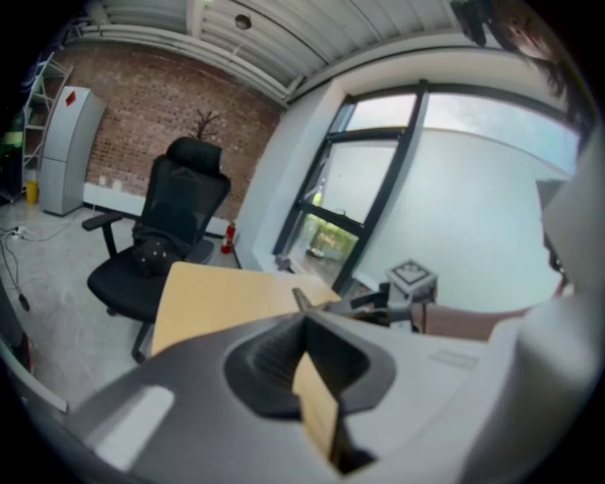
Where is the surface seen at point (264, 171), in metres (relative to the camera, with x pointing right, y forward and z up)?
(-0.557, 1.834, 0.999)

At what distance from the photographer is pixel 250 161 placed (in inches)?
81.45

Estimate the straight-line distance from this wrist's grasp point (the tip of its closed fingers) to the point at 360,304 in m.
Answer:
0.14

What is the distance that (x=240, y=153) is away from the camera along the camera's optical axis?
1.92 m

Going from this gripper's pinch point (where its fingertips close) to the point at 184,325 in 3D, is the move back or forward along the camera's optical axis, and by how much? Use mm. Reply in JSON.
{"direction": "forward", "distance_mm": 98}

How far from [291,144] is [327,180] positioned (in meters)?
0.58

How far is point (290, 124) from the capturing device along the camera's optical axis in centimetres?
160.4

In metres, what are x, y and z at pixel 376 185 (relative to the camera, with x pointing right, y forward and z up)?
(0.582, 1.029, 0.459)

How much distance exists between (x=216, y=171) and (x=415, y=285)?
97.9 centimetres

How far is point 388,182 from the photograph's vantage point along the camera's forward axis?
2.717 ft

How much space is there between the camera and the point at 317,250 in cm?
150.4

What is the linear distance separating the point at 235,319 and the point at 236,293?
9.3 cm

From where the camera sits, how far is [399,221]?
84.0 cm

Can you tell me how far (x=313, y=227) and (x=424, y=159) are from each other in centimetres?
121.7

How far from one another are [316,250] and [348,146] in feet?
3.86

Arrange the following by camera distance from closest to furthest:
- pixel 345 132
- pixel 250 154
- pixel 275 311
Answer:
pixel 275 311, pixel 345 132, pixel 250 154

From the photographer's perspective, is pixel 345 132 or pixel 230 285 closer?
pixel 230 285

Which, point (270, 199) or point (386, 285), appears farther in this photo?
point (270, 199)

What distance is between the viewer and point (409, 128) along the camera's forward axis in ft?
2.35

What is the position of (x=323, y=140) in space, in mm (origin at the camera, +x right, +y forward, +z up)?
(224, 1416, 1172)

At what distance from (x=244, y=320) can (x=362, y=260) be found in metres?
0.84

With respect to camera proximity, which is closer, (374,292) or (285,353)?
(285,353)

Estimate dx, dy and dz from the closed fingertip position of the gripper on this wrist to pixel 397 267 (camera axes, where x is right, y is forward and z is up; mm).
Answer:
(154, 110, 10)

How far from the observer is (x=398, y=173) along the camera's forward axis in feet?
2.58

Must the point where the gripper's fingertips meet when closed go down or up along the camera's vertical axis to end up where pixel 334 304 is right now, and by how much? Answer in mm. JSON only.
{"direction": "down", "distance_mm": 53}

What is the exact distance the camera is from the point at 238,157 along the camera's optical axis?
193.8 cm

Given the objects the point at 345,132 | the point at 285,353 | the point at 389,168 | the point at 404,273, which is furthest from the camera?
the point at 345,132
